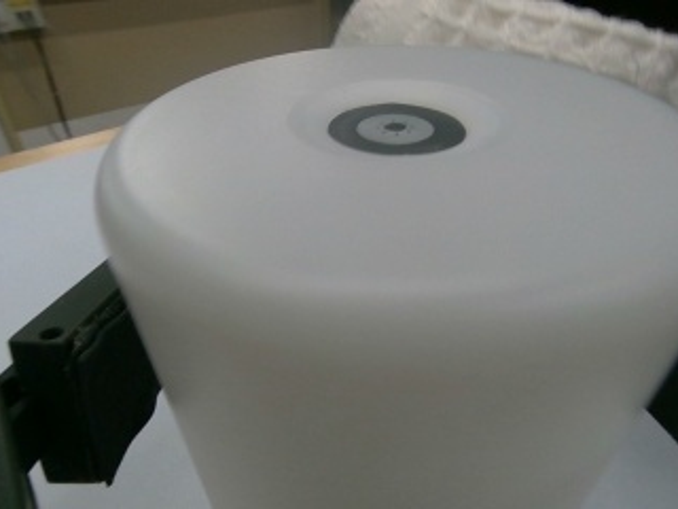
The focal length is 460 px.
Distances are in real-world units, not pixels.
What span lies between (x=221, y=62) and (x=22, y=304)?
158.3cm

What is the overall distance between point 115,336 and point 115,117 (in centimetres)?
165.7

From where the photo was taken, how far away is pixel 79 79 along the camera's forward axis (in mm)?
1380

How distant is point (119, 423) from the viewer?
75 millimetres

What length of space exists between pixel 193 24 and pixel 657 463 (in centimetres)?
167.8

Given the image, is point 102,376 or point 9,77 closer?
point 102,376

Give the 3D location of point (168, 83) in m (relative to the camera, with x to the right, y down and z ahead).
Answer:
(-0.576, -0.576, 1.541)

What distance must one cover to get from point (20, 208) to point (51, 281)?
0.303 feet

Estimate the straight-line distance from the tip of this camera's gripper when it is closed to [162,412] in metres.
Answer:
0.104

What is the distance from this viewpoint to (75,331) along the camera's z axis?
68 mm

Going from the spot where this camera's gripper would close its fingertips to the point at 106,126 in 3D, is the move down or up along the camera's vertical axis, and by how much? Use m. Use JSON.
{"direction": "up", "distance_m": 0.428}

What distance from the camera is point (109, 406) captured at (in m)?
0.073

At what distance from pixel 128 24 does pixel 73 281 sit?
1.450m

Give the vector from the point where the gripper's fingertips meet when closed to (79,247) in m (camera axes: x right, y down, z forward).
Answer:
(-0.152, -0.012, 0.139)

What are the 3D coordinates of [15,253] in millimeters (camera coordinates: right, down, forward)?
(-177, -1, 249)

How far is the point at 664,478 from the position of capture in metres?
0.145

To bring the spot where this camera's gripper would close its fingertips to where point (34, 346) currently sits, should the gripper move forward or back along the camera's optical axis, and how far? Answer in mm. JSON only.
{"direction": "back", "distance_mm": 50}

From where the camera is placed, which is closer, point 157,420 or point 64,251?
point 157,420

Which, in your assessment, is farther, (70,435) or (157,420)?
(157,420)

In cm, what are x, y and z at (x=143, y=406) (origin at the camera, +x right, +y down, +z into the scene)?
(-3.5, 2.7, 8.0)

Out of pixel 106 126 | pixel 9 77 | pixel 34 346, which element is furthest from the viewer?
pixel 106 126

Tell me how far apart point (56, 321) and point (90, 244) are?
0.210 m

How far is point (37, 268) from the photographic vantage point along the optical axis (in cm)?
23.8

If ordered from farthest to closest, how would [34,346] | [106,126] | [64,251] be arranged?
[106,126] > [64,251] > [34,346]

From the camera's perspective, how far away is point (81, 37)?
1.330 m

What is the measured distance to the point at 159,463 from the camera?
0.497 ft

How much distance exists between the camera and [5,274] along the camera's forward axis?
0.768 feet
